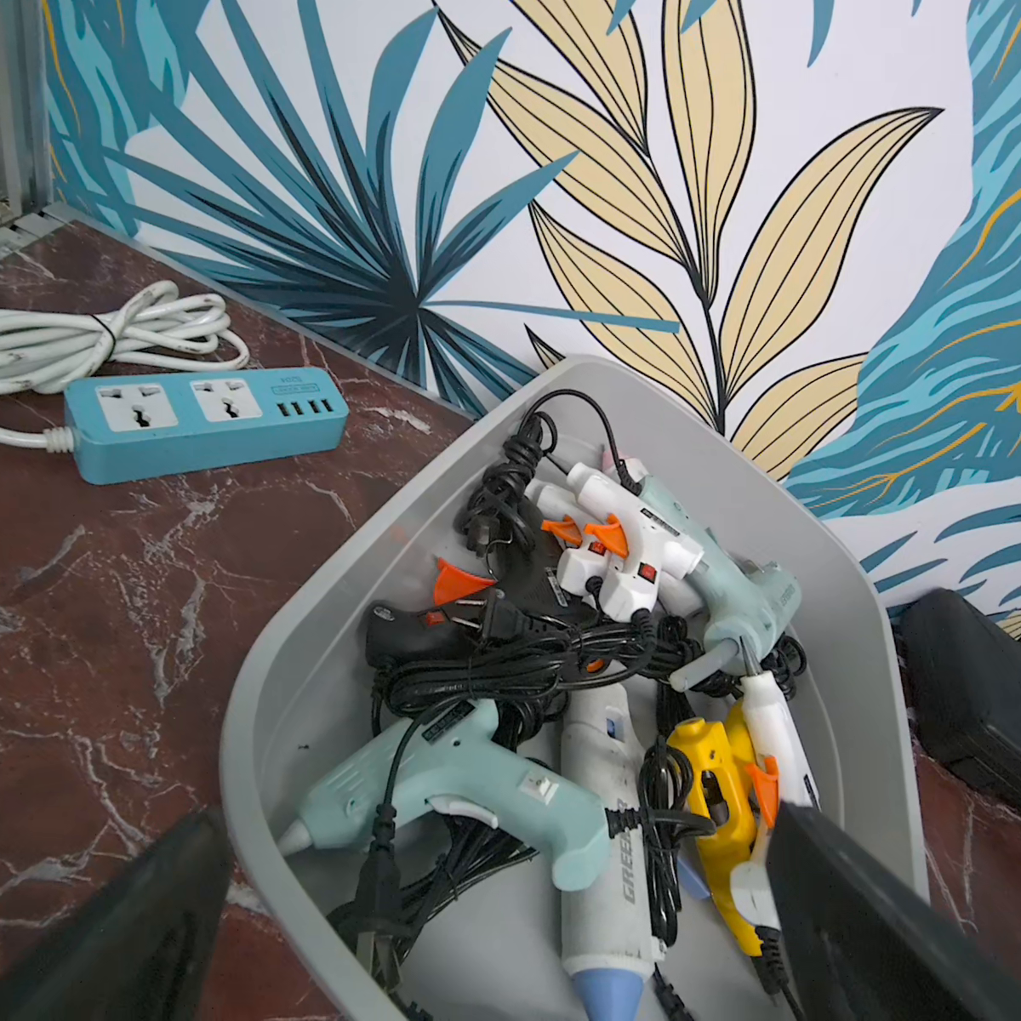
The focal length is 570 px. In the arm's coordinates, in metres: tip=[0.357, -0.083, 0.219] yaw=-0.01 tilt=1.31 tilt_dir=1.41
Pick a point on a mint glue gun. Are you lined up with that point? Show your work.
Mint glue gun: at (468, 778)
Spot straight below the gripper: (308, 959)
Error right in the picture ≈ 0.063 m
Error up in the picture ≈ 0.071 m
Picture right, in the arm's axes = (cos(yaw), sin(yaw)) = (cos(-0.01), sin(-0.01)) = (1.000, -0.010)
Picture up, in the arm's axes = (-sin(yaw), cos(yaw)) = (0.010, 1.000)
Move = error right × picture right + error up × picture up = 0.063 × (1.000, -0.010) + 0.071 × (0.010, 1.000) = (0.064, 0.070) m
Goal = tip + move = (0.357, -0.083) + (0.064, 0.070) = (0.421, -0.013) m
Length of the move = √(0.064² + 0.070²) = 0.095 m
Lined up (within 0.02 m)? 0.095 ≥ 0.02, so no
